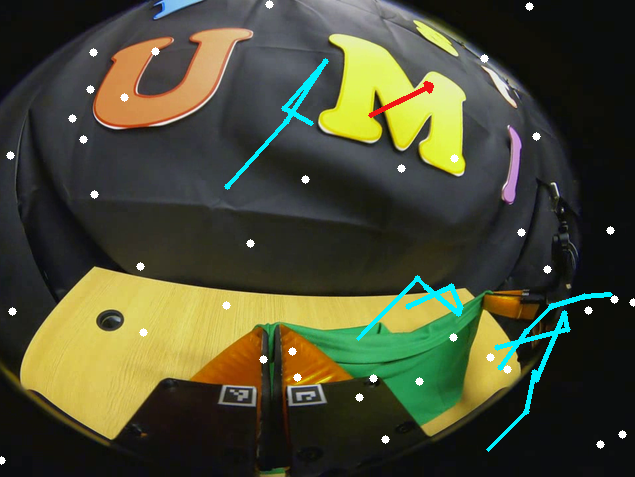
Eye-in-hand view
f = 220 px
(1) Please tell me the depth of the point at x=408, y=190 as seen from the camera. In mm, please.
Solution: I'd estimate 346 millimeters.
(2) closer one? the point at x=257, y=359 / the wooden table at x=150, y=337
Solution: The point at x=257, y=359 is closer to the camera.
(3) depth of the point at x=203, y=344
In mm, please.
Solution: Depth: 227 millimeters.
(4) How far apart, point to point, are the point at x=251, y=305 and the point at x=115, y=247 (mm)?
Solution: About 294 millimeters apart.
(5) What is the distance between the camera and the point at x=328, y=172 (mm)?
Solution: That's 307 millimeters.
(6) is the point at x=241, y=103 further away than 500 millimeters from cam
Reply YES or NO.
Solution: NO.
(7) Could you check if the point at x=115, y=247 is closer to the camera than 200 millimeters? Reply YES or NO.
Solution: NO.
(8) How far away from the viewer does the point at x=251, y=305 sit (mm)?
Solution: It's about 333 millimeters away.
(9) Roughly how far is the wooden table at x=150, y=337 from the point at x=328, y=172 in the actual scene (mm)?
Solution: Around 385 millimeters, point to point.
